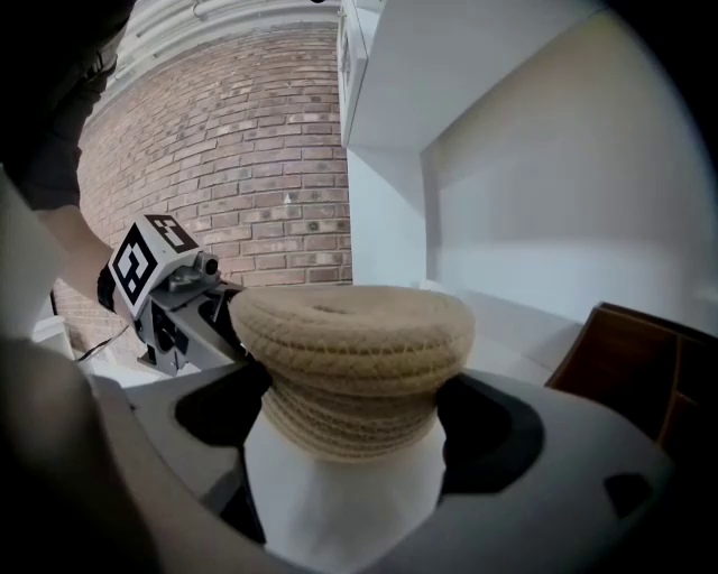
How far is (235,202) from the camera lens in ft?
1.682

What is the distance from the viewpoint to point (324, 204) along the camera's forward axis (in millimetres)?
566

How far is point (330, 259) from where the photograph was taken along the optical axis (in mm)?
604

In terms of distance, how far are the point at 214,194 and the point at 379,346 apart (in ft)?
2.582

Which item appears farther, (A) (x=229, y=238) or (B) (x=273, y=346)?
(A) (x=229, y=238)

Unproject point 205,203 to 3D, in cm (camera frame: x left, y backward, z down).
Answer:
(57.5, -49.2, -32.2)

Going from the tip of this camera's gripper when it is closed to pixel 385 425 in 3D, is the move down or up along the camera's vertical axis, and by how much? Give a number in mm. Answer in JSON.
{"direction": "down", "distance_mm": 21}

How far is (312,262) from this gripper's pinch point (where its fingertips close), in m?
0.529

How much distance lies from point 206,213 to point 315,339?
76.5 centimetres

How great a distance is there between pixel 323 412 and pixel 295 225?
59.7cm

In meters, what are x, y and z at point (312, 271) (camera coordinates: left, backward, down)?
(0.152, -0.602, -0.052)

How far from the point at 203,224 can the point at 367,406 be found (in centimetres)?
79.3

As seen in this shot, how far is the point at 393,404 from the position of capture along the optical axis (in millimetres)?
71

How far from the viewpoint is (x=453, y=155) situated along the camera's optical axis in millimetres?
401

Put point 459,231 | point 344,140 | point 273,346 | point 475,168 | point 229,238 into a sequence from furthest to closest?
point 229,238 → point 459,231 → point 344,140 → point 475,168 → point 273,346

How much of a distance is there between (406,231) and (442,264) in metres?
0.189

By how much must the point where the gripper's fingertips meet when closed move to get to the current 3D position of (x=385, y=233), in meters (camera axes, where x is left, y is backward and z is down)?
(-0.097, -0.370, -0.206)

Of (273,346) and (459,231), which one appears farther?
(459,231)

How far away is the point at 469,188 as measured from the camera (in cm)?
38.1

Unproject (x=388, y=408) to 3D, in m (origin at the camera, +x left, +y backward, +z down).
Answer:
(-0.017, -0.071, 0.060)

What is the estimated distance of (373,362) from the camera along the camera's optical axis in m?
0.063

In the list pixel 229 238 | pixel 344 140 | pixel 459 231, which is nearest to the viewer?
pixel 344 140

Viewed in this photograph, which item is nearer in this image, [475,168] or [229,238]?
[475,168]

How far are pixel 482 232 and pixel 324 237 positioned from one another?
49.3 cm

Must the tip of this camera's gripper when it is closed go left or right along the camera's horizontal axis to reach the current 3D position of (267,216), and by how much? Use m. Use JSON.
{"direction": "left", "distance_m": 0.303}

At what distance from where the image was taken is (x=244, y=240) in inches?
21.56

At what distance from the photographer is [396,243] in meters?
0.485
